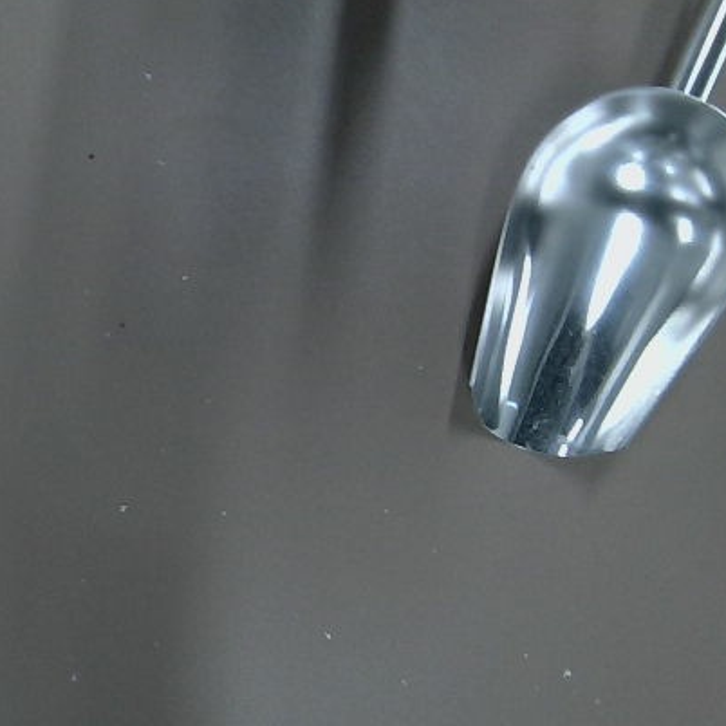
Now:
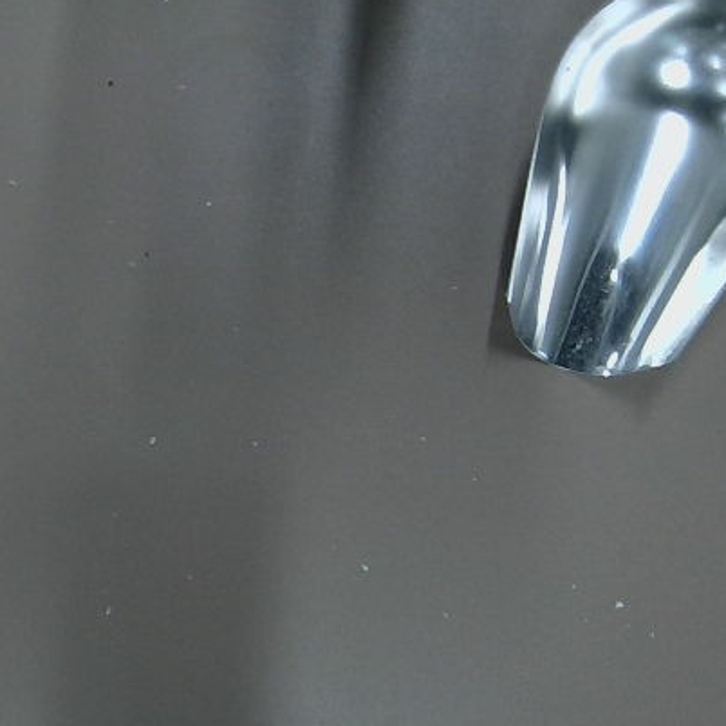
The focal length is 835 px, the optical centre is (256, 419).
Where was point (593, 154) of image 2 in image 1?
[555, 244]
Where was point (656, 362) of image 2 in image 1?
[608, 446]
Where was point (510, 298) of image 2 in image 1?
[473, 379]
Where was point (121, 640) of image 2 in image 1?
[87, 707]
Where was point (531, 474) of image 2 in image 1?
[489, 548]
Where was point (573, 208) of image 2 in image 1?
[536, 293]
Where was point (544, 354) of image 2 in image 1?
[503, 433]
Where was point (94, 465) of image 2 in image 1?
[64, 532]
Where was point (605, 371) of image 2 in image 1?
[563, 448]
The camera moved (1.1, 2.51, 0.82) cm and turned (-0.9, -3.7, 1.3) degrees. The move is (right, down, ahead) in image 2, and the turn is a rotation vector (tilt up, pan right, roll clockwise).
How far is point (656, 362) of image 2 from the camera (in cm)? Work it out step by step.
Match in image 1: (608, 446)
Lens distortion: small
With the camera's turn undone = (608, 446) rotated by (0.9, 3.7, -1.3) degrees = (674, 425)
Disparity in y = 425 - 362 = 63 px
Pixels from centre = 425 - 419 = 6 px
Depth = (focal length × move down - pixels from centre × move ahead) / disparity = (835 × 2.51 - 6 × 0.82) / 63 = (2095.85 - 4.92) / 63 = 2090.93 / 63 = 33.2 cm
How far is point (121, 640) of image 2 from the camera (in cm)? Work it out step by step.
Match in image 1: (87, 707)
Lens distortion: small
With the camera's turn undone = (87, 707) rotated by (0.9, 3.7, -1.3) degrees = (150, 693)
Disparity in y = 693 - 640 = 53 px
Pixels from centre = 693 - 419 = 274 px
Depth = (focal length × move down - pixels from centre × move ahead) / disparity = (835 × 2.51 - 274 × 0.82) / 53 = (2095.85 - 224.68) / 53 = 1871.17 / 53 = 35.3 cm
